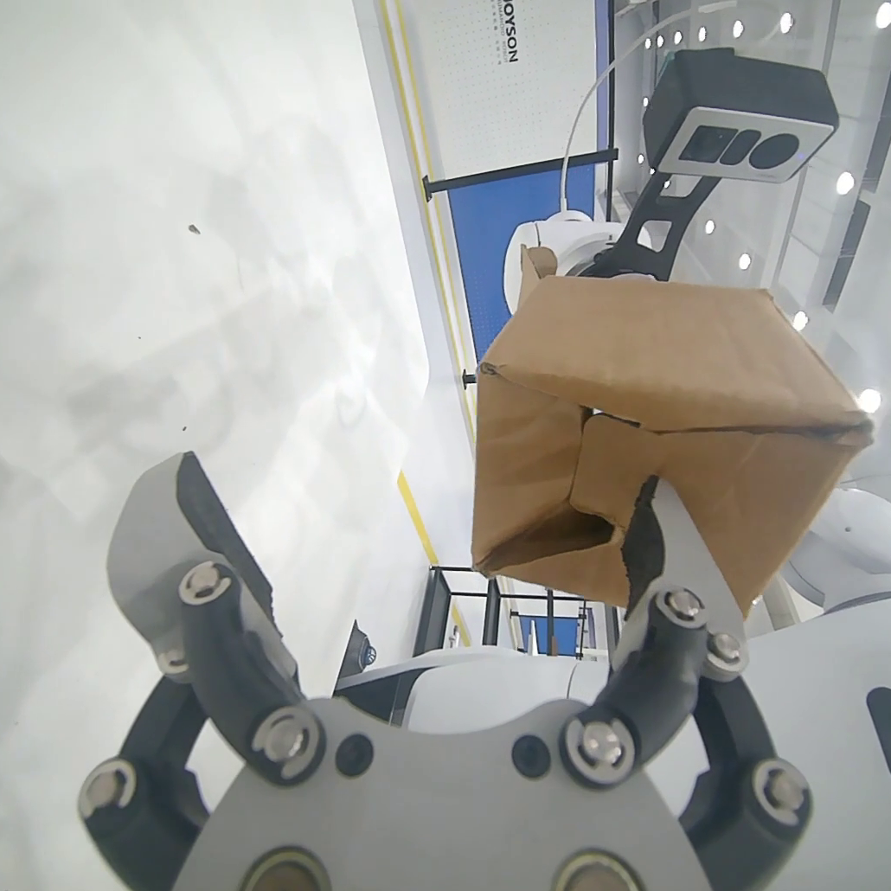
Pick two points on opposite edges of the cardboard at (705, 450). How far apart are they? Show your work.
Physical span ≈ 9.1 cm
Edge pixels: (478, 408), (840, 475)
Span in pixels = √((840 − 478)² + (475 − 408)²) = 368 px
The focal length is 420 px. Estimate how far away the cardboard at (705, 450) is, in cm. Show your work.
Distance = focal length × physical span / span in pixels = 420 × 9.1 / 368 = 10.4 cm
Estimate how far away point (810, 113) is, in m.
0.152
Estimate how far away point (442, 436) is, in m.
2.980
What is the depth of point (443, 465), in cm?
296.2
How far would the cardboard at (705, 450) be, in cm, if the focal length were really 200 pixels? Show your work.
Distance = focal length × physical span / span in pixels = 200 × 9.1 / 368 = 4.9 cm
